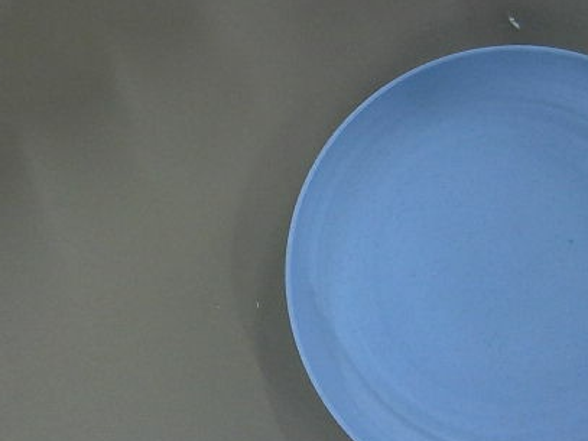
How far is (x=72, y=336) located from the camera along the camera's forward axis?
1.190ft

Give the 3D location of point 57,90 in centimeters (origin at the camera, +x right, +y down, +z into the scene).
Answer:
(-13.2, -7.3, 36.7)

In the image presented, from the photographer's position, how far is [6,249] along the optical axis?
36.5cm

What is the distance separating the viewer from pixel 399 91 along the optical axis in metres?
0.344

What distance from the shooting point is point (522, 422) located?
35.2 centimetres

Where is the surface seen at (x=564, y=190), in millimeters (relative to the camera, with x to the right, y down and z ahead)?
(139, -16, 355)

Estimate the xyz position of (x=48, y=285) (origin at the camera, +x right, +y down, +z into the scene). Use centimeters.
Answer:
(-13.5, 3.6, 36.4)

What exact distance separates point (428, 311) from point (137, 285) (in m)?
0.155

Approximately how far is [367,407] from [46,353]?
174 millimetres

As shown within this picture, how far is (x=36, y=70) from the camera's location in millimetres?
368

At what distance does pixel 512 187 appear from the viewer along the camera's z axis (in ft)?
1.170

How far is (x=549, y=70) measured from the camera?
344mm

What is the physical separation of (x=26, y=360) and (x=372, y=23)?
0.862ft

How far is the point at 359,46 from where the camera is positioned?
1.194 ft

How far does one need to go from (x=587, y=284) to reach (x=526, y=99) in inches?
3.92

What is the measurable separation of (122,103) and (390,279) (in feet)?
0.573

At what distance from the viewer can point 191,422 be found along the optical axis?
36.0 centimetres

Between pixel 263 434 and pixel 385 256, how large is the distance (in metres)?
0.114
